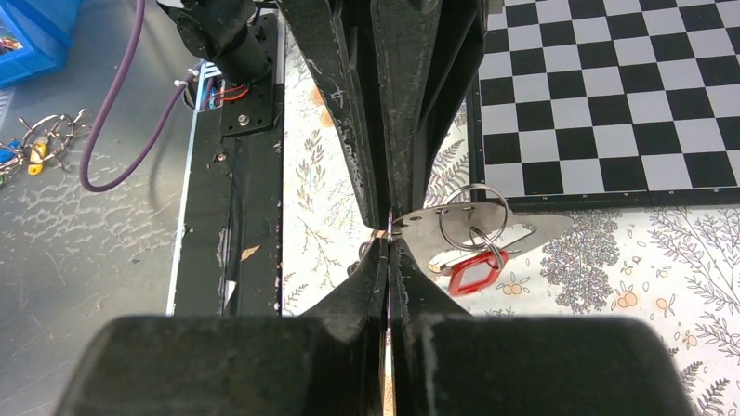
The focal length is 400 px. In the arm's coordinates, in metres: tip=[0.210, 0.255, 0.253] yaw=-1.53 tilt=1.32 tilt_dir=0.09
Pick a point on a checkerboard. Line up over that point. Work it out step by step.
Checkerboard: at (629, 74)
Where the gripper would land: (444, 328)
Error right in the picture: about 0.207 m
Error up in the picture: about 0.242 m
Picture right, in the arm's axes = (cos(yaw), sin(yaw)) = (cos(-1.53), sin(-1.53)) = (0.041, -0.999)
Picture up, in the arm's axes = (-sin(yaw), cos(yaw)) = (0.999, 0.041)
Move = error right * picture right + error up * picture up = 0.207 * (0.041, -0.999) + 0.242 * (0.999, 0.041) = (0.250, -0.197) m
New position = tip + move = (0.210, 0.255) + (0.250, -0.197) = (0.460, 0.058) m
Length of the move = sqrt(0.250^2 + (-0.197)^2) = 0.318 m
Lined up to begin with (within 0.02 m)? 0.318 >= 0.02, so no
